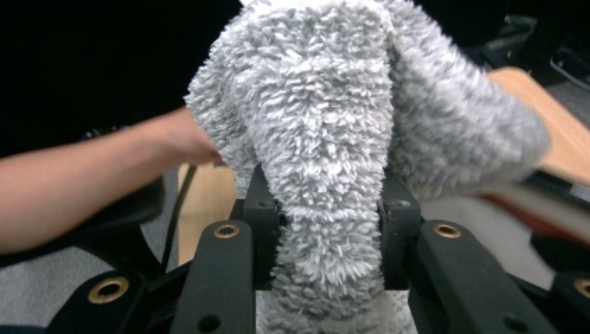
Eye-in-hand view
Q: What's the depth of the cloth @ column 334, row 173 in this frame?
(A) 7.7 cm (B) 1.9 cm (C) 3.9 cm
A: A
Q: Estimate depth: the point at column 245, row 164.
(A) 6.3 cm (B) 15.0 cm (C) 9.7 cm (D) 4.1 cm
A: C
Q: So which is further, the point at column 578, row 73 or the point at column 103, row 195?
(A) the point at column 578, row 73 (B) the point at column 103, row 195
A: A
Q: I need to know if the point at column 384, row 52 is closer than 18 cm to the camera.
(A) No (B) Yes
A: B
Q: At what distance from the camera does the point at column 558, row 57 appear?
(A) 270.6 cm (B) 65.2 cm (C) 132.8 cm (D) 32.0 cm
A: C
Q: The point at column 217, row 251 — depth?
(A) 6.6 cm (B) 9.9 cm
A: A
Q: Give the 3D distance separating the point at column 217, row 251 and the cloth @ column 334, row 173.
(A) 1.6 cm (B) 3.4 cm (C) 0.8 cm (D) 0.4 cm
A: B
